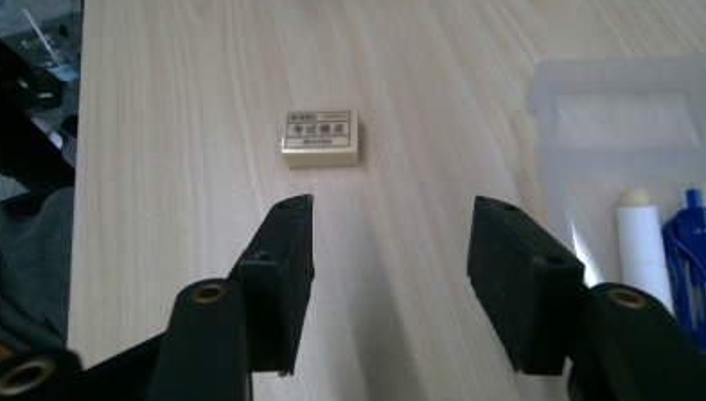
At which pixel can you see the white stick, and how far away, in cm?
(640,241), 13.7 cm

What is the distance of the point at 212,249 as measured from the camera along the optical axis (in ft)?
0.528

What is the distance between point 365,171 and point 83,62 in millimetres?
168

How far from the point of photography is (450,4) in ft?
0.670

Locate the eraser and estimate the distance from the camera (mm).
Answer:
(322, 137), 163 mm

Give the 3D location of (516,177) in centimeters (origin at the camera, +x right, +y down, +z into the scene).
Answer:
(6.8, -1.0, 16.3)

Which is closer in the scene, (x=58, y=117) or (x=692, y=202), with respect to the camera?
(x=692, y=202)

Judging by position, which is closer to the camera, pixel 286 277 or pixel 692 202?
pixel 286 277

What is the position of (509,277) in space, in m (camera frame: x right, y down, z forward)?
(0.032, 0.016, 0.080)

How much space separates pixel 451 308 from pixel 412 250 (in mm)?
26

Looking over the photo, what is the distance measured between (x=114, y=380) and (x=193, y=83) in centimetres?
16.7

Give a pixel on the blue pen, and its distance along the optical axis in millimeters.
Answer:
[697,250], 135 millimeters

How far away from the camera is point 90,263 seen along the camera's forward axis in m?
0.163

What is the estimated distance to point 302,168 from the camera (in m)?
0.172

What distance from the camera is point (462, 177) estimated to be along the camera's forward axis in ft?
0.541

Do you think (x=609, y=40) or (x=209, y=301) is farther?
(x=609, y=40)

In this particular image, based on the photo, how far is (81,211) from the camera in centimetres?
17.3

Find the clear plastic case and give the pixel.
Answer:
[640,115]

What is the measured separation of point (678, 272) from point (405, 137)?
0.367 feet

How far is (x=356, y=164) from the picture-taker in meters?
0.170

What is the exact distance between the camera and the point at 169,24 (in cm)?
21.4
